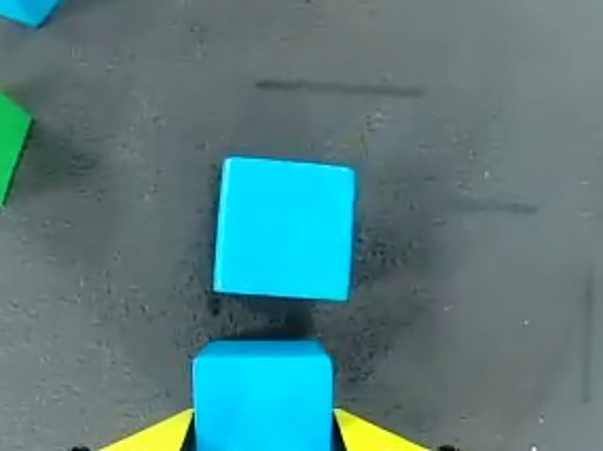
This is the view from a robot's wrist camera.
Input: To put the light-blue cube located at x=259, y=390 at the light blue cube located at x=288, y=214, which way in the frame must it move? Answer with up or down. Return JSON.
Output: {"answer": "up"}
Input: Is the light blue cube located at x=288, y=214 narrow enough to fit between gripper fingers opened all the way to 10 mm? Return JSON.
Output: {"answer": false}
